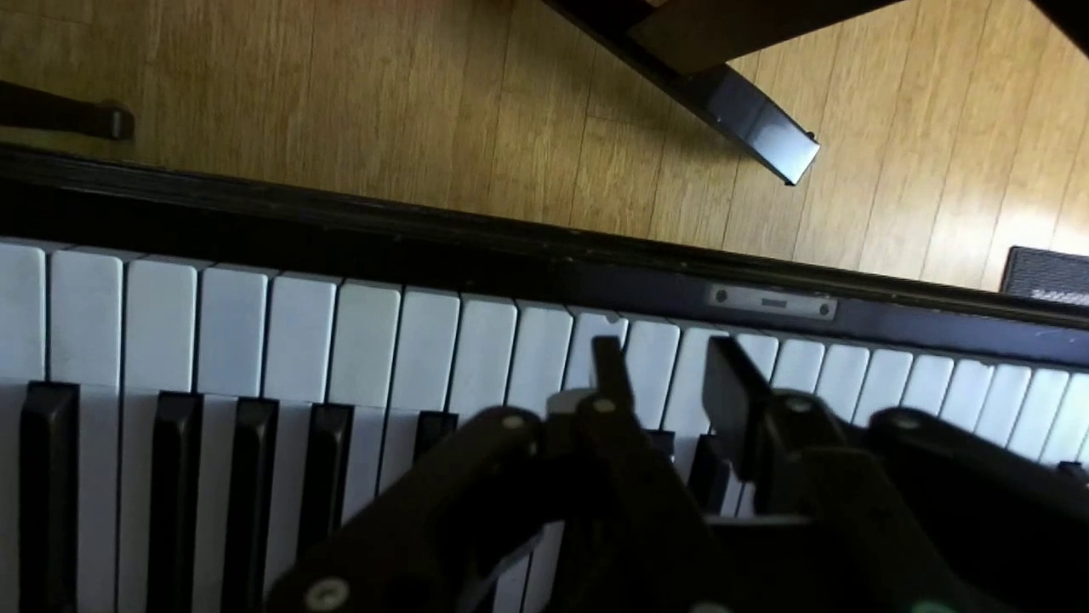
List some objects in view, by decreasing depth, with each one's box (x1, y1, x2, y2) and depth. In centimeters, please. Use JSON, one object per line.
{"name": "black mat", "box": [1001, 246, 1089, 306], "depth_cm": 119.9}
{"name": "black piano", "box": [0, 145, 1089, 613], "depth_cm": 22.9}

